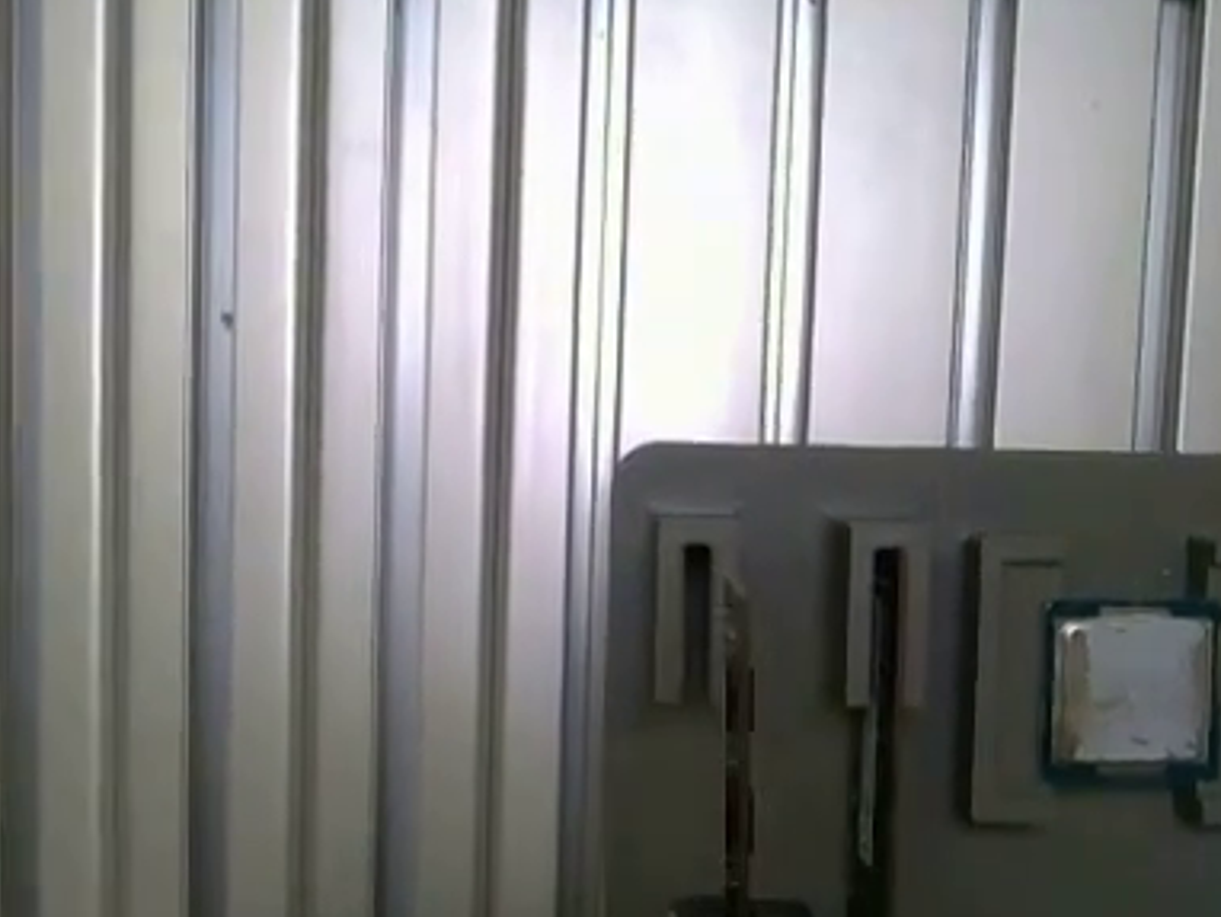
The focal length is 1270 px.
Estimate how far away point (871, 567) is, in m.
0.24
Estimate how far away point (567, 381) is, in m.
0.26
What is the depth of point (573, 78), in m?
0.26
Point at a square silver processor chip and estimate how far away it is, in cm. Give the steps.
Location: (1136, 672)
Edge pixels: (1053, 690), (1213, 690)
Span in the image = 1213 - 1053 = 160 px
Real span ~ 3.2 cm
Depth = focal length * real span / span in the image = 1270 * 3.2 / 160 = 25.4 cm
